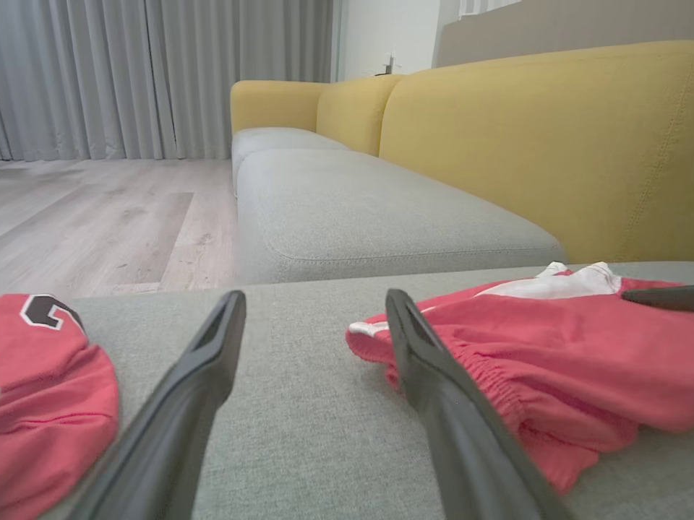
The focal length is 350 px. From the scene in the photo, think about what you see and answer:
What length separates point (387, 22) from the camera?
217.7 cm

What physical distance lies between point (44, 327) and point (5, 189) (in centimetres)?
266.9

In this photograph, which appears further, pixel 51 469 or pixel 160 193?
pixel 160 193

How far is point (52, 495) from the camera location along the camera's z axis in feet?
0.429

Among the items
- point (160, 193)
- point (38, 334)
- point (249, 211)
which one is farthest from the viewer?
point (160, 193)

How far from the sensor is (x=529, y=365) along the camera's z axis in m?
0.180

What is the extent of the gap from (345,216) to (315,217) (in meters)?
0.054

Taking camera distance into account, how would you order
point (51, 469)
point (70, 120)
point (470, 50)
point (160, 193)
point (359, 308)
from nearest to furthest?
point (51, 469), point (359, 308), point (470, 50), point (160, 193), point (70, 120)

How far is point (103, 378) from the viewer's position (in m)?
0.190

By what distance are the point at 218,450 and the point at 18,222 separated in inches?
78.29

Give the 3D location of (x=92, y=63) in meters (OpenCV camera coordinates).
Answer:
(-2.122, -1.661, 2.781)

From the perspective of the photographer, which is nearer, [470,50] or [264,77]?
[470,50]

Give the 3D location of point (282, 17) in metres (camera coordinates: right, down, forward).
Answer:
(-0.570, -2.143, 3.124)

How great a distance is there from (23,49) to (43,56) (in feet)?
0.491

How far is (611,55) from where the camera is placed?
2.209ft

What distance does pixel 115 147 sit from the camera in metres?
3.058

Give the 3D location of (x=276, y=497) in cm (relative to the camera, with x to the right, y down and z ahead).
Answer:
(-3.1, 10.6, 14.8)

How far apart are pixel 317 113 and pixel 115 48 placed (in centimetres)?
186.2

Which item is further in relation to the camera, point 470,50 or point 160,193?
point 160,193

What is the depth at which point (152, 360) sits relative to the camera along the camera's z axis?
223mm

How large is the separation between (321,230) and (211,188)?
6.243ft

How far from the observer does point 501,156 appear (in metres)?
0.886

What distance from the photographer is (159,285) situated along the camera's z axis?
107.7cm
